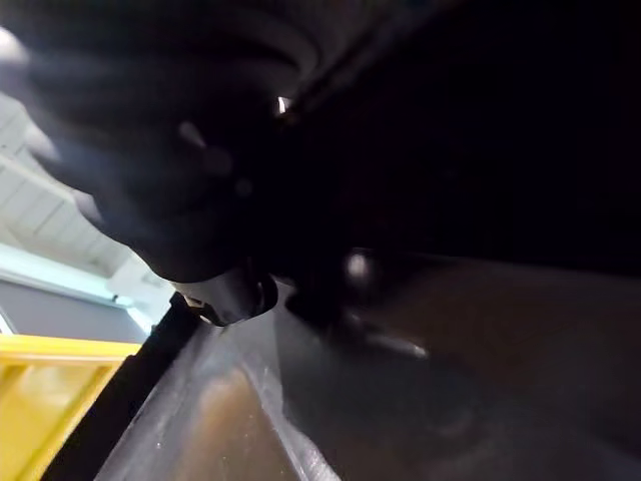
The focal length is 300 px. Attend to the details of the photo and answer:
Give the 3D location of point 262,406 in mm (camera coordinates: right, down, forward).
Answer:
(-13, 39, 77)

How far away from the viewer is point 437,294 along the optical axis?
6.4 centimetres

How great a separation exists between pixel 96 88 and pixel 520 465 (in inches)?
2.82

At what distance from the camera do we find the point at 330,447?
0.202ft

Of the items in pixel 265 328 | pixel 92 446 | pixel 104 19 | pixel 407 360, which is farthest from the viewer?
pixel 92 446

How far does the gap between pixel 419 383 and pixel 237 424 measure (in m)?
0.05

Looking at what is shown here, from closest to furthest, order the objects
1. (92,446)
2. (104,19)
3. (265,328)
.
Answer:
(104,19), (265,328), (92,446)

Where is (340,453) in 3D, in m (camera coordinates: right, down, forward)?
(0.005, 0.040, 0.061)

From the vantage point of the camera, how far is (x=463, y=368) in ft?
0.17

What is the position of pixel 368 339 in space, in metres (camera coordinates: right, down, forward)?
(0.012, 0.020, 0.068)

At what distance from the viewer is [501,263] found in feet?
0.20

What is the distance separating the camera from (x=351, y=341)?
0.231 ft

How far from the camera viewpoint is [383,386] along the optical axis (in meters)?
0.06

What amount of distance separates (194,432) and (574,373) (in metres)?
0.09

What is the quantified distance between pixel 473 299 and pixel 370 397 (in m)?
0.03

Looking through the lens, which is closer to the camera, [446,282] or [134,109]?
[134,109]

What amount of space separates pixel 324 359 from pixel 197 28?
65mm

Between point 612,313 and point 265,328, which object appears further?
point 265,328

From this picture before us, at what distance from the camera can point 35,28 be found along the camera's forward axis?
0.03 m

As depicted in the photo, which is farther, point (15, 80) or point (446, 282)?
point (446, 282)

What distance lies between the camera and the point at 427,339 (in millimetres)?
60

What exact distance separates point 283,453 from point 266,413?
0.01 m

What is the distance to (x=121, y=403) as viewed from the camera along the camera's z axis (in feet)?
0.37
